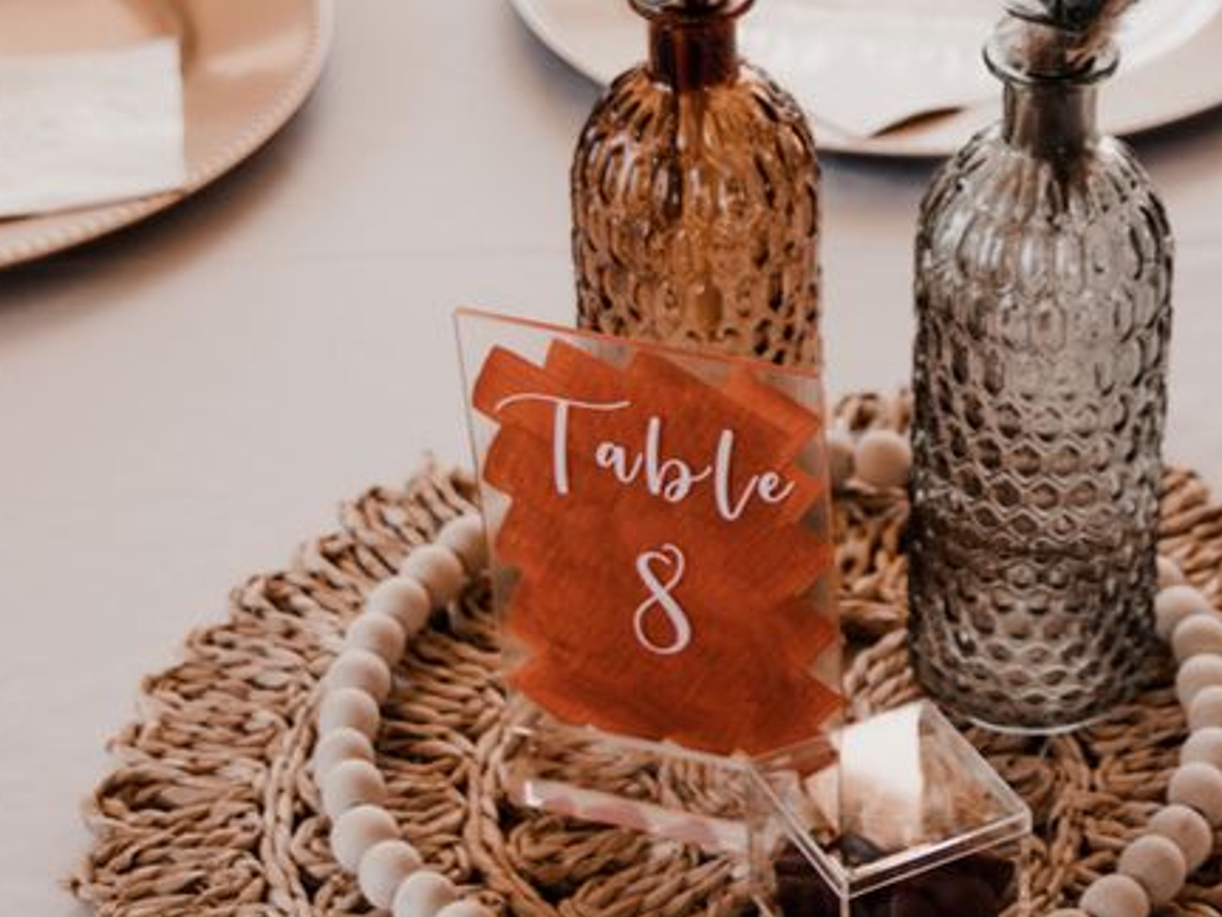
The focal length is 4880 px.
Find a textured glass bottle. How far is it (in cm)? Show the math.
Position in the image: (1036, 408)
Opposite edges: (1031, 725), (1048, 41)
Span in the image = sqrt((1048 - 1031)**2 + (725 - 41)**2) = 684 px
Real span ~ 19.6 cm
Depth = focal length * real span / span in the image = 4880 * 19.6 / 684 = 139.8 cm
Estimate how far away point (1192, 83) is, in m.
1.710
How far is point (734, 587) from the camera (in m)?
1.332
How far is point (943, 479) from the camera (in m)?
1.410
